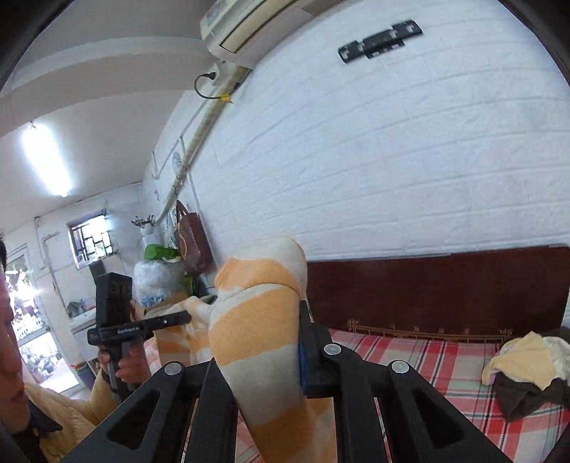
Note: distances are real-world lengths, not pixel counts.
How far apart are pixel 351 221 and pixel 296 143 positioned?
297 millimetres

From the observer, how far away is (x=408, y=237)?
503 mm

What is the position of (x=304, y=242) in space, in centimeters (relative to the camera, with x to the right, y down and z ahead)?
(6.1, -2.5, 75.5)

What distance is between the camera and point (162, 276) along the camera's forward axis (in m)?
1.353

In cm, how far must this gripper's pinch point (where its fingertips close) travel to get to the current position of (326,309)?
66.6

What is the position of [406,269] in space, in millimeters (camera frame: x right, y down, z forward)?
(313, 52, 510)

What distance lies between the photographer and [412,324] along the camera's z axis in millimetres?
532

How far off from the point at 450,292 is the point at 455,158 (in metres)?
0.328

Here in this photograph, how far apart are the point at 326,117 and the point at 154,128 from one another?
140.6 centimetres

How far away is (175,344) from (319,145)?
0.599 m

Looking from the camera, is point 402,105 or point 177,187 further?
point 177,187

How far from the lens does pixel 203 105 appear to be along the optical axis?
34.42 inches

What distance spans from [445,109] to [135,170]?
8.063 feet

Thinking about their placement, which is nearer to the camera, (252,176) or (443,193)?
(443,193)

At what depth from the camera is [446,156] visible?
367 millimetres

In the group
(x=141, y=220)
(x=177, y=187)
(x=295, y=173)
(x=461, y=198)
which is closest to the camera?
(x=461, y=198)

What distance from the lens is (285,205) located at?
752 mm

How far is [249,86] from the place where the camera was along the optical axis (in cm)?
66.2

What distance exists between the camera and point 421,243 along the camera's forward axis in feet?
1.582

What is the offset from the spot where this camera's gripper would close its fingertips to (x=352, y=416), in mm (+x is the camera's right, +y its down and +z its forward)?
(18, 11, -83)

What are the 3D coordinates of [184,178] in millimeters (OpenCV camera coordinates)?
(-644, -450, 1223)

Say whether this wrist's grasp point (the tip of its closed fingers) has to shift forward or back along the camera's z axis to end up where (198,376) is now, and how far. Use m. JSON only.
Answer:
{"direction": "back", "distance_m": 0.059}

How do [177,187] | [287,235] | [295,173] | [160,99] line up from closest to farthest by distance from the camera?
[295,173] → [287,235] → [160,99] → [177,187]

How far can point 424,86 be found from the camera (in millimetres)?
326

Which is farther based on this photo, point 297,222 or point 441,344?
point 297,222

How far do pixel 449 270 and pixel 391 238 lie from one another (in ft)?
0.595

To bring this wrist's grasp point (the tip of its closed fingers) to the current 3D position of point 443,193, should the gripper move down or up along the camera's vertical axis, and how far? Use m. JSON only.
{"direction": "up", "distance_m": 0.168}
